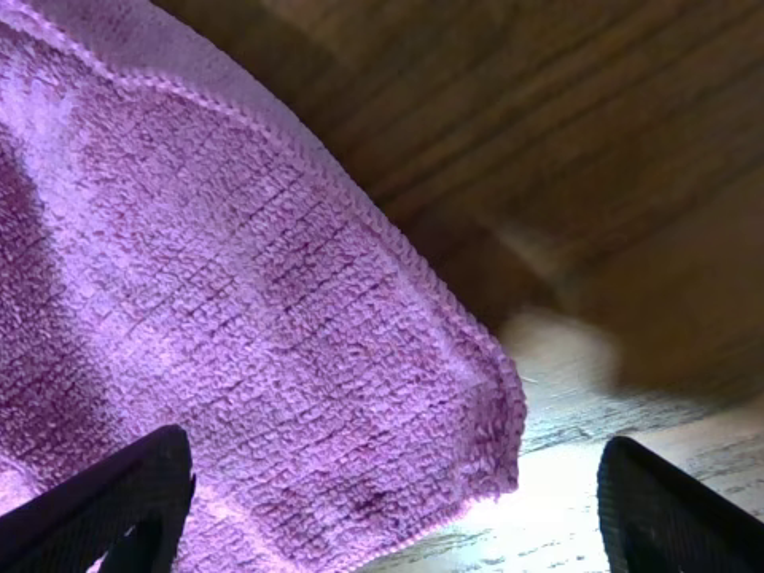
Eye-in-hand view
The horizontal and vertical correction to target the cloth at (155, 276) is 6.1cm left and 1.8cm up.
The along-axis distance from the fingertips to the cloth works out to 4.8cm.
